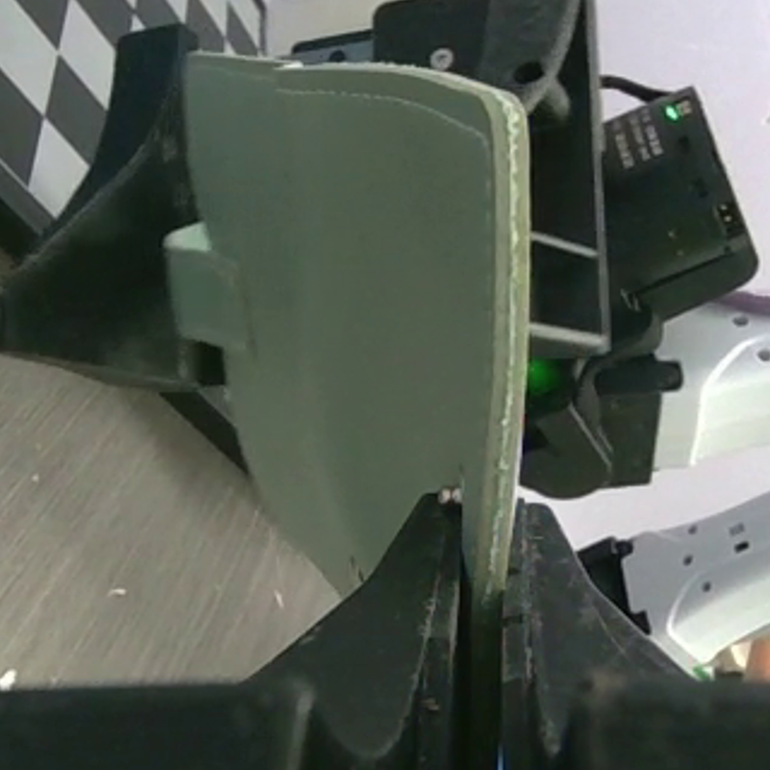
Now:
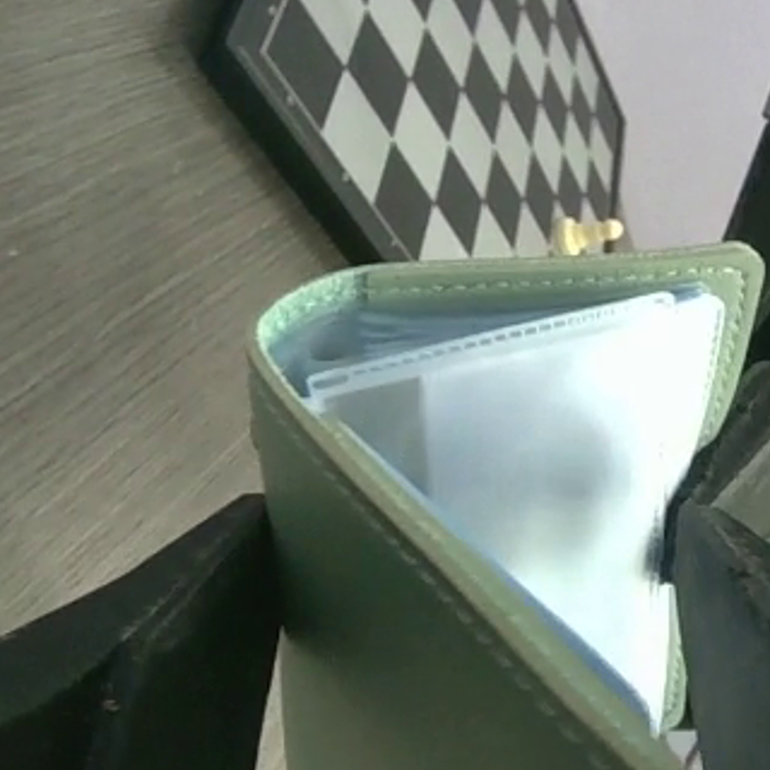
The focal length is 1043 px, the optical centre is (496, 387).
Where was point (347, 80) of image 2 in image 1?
[48, 130]
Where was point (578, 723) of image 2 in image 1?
moved
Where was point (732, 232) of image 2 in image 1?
hidden
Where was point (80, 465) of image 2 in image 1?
out of view
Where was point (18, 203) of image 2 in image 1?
out of view
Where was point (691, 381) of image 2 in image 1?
moved
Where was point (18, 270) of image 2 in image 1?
out of view
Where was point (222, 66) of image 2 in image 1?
out of view
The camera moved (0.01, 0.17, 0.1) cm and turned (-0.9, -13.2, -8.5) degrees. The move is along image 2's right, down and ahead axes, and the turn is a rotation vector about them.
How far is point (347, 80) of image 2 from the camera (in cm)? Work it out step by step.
Match in image 1: (48, 130)
Lens distortion: small
Corrected for the turn = (48, 130) rotated by (0.9, 13.2, 8.5) degrees = (350, 87)
Parallax in y = 87 - 80 = 7 px, too small to triangulate
Depth by eye ≈ 37.3 cm
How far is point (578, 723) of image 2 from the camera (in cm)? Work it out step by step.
Match in image 1: it moved, so can't triangulate
Depth by eye ≈ 8.7 cm
